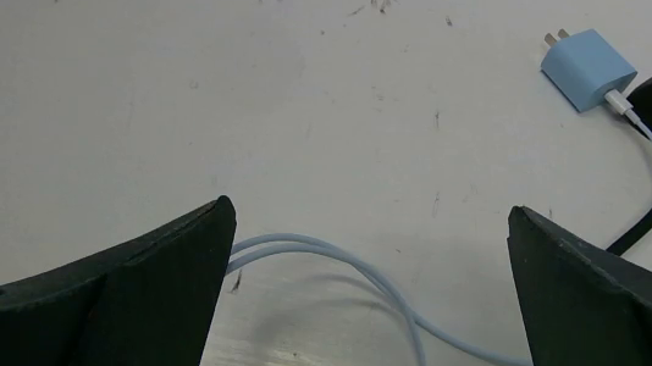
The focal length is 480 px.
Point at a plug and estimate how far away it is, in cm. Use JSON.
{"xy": [581, 64], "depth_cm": 30.1}
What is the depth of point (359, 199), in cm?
24.9
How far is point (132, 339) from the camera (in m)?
0.091
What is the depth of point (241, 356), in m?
0.199
